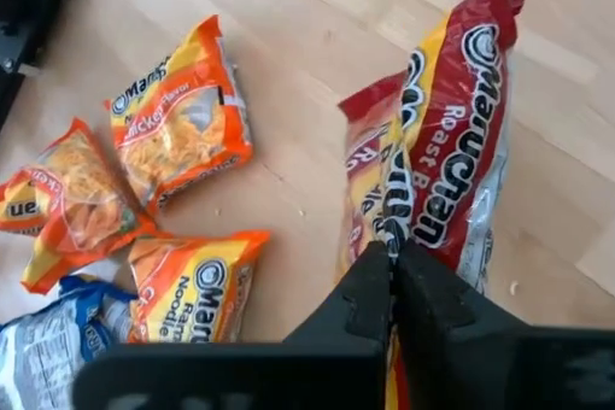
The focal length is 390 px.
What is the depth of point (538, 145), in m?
0.220
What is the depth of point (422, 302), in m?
0.073
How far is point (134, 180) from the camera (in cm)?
30.8
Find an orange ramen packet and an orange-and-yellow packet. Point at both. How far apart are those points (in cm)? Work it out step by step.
Orange ramen packet: pixel (88, 221), depth ≈ 32.3 cm
Orange-and-yellow packet: pixel (179, 124), depth ≈ 28.9 cm
Offset in the image plane ≈ 11.8 cm
Depth offset = 32.3 - 28.9 = 3.4 cm
Distance = √(offset in the image plane² + depth offset²) = √(11.8² + 3.4²) = 12.3 cm
